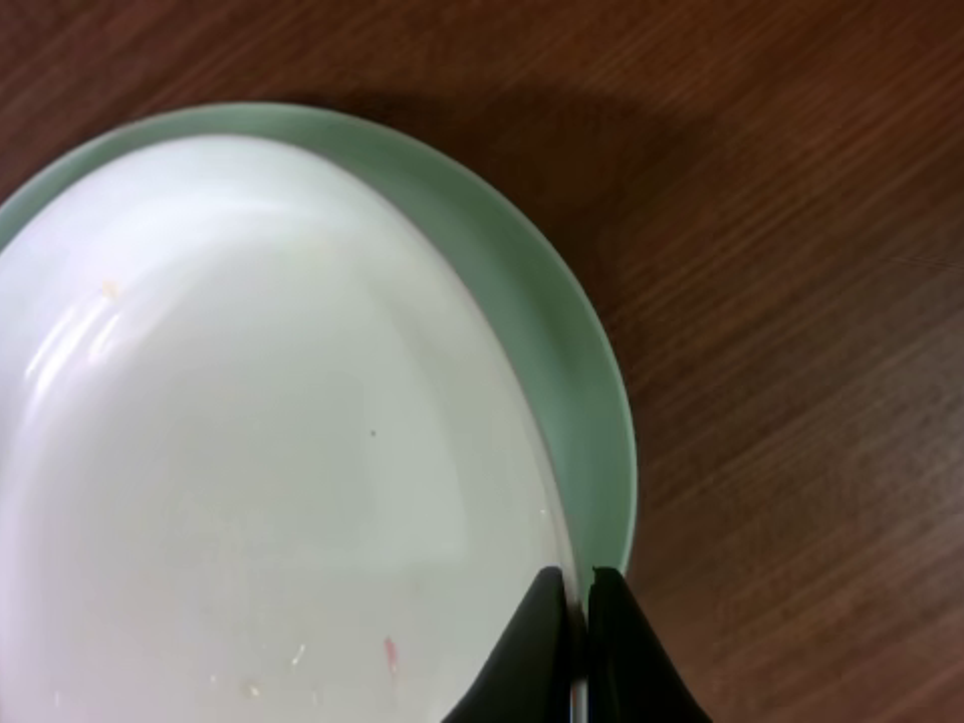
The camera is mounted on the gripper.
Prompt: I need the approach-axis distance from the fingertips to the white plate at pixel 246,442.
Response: 4.1 centimetres

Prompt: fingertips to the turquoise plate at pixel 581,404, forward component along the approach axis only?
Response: 8.4 centimetres

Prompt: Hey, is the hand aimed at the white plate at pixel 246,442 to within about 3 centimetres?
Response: nope

